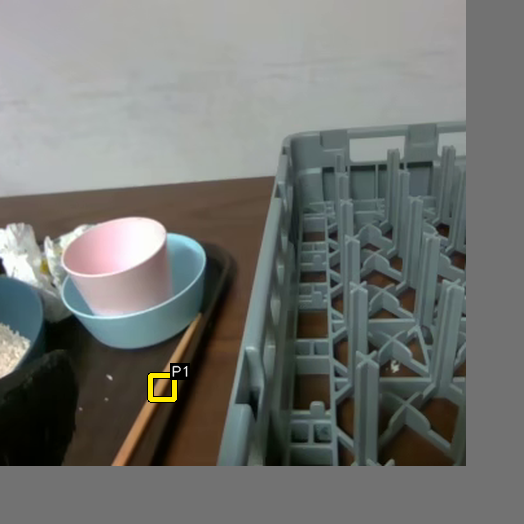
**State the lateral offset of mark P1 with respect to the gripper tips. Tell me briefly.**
Probably 0.080 metres left.

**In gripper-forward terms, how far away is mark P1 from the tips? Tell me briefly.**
0.149 metres forward.

